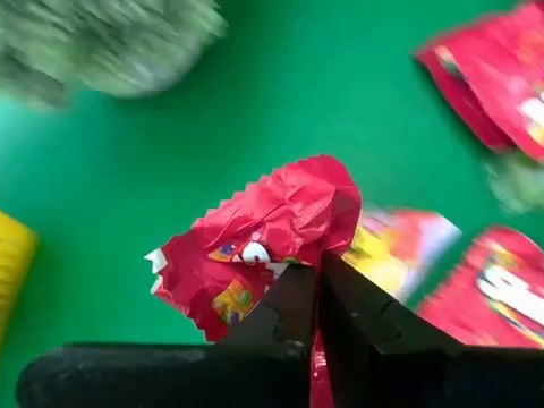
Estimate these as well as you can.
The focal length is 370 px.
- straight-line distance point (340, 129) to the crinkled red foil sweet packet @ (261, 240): 0.124 m
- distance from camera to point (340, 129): 0.203 m
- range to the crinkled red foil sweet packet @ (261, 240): 0.097 m
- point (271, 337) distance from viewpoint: 0.060 m
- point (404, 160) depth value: 0.193 m
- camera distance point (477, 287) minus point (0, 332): -0.033 m
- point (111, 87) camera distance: 0.196 m
